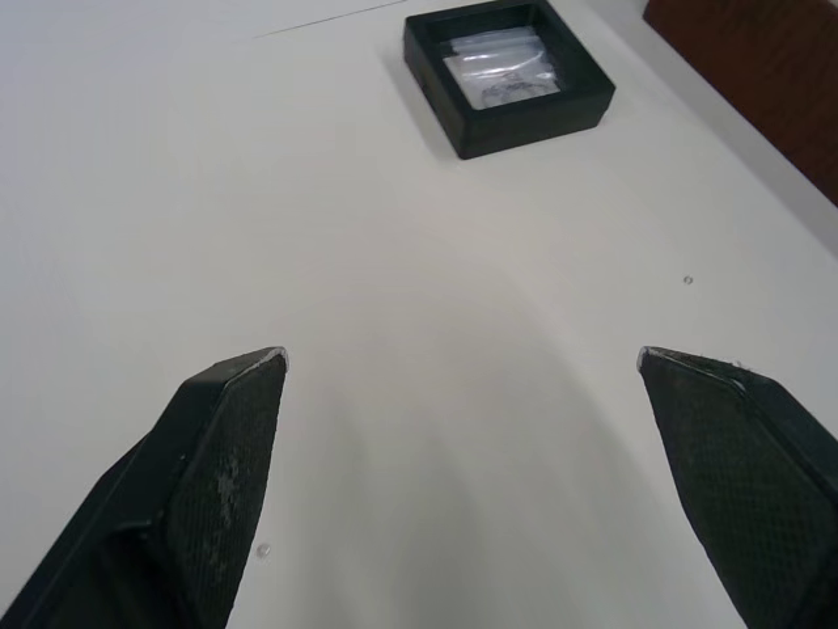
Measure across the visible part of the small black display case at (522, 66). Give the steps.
True size ≈ 7.0 cm
Endpoints: (423, 91), (585, 51)
Size in pixels = √((585 − 423)² + (91 − 51)²) = 167 px
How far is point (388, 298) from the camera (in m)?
0.18
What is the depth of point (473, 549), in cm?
13.4
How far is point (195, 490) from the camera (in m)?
0.06
